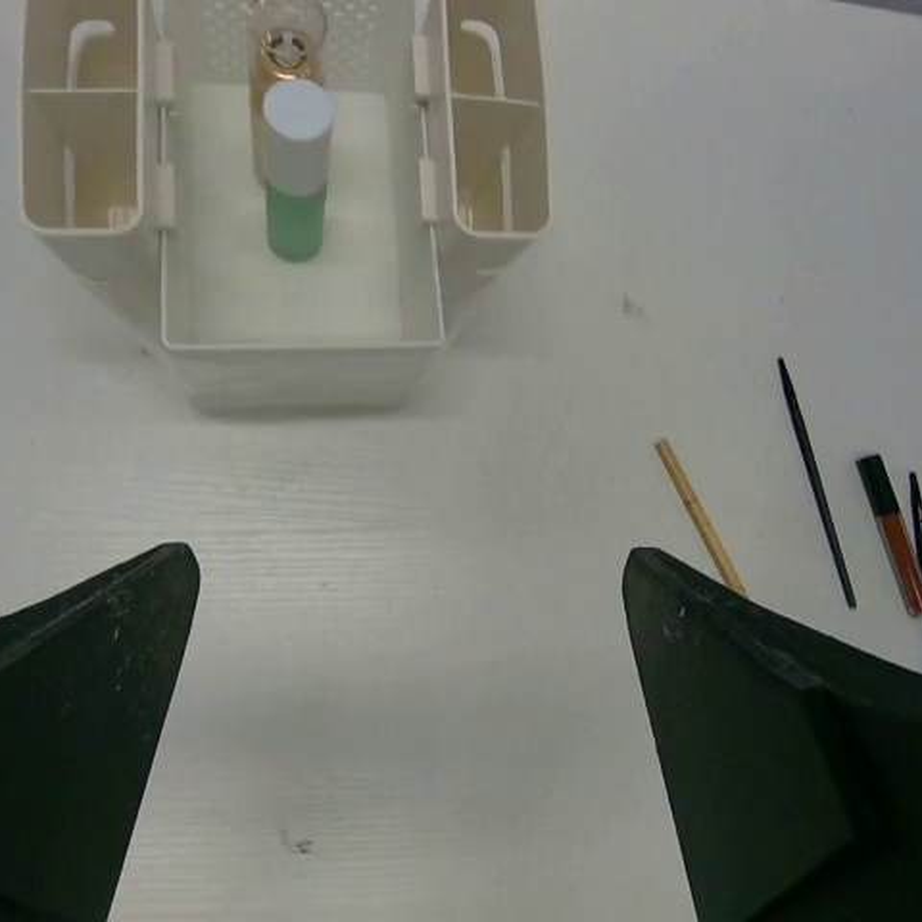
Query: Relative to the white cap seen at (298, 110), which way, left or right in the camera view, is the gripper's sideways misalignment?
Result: right
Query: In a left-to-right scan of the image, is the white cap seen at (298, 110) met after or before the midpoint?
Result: before
